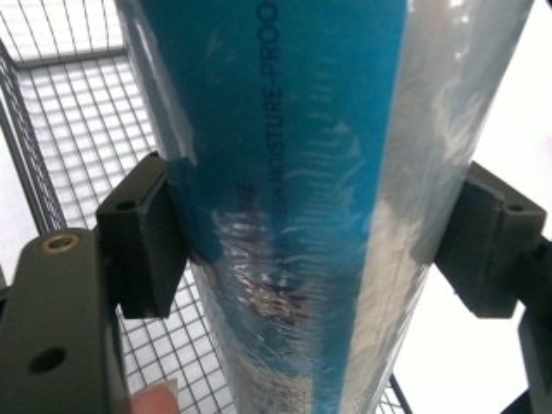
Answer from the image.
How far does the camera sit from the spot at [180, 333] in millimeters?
267

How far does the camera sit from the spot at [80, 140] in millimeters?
288

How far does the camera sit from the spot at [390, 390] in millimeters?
308

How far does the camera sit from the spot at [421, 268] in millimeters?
84

